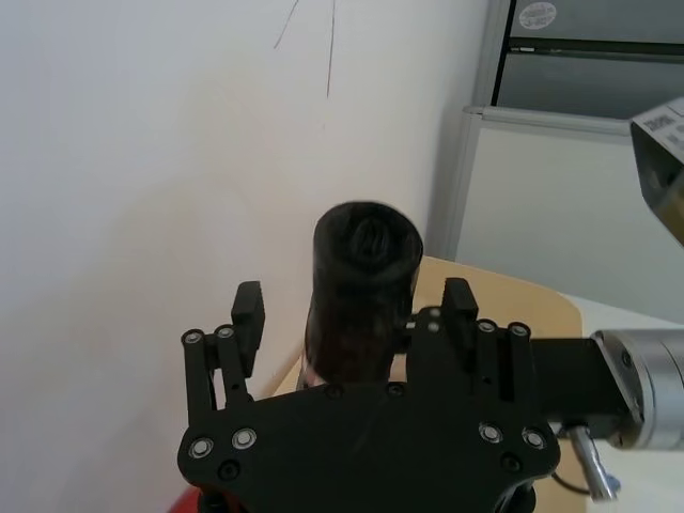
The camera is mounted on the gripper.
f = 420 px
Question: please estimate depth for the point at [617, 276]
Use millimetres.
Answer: It's roughly 688 mm from the lens.

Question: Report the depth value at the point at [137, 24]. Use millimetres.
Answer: It's about 169 mm away.

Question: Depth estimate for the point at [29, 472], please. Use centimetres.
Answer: Its depth is about 19 cm.

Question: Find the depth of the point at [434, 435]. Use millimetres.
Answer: Depth: 109 mm.

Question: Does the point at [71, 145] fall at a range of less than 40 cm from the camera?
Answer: Yes

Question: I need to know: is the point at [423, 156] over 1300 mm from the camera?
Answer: No

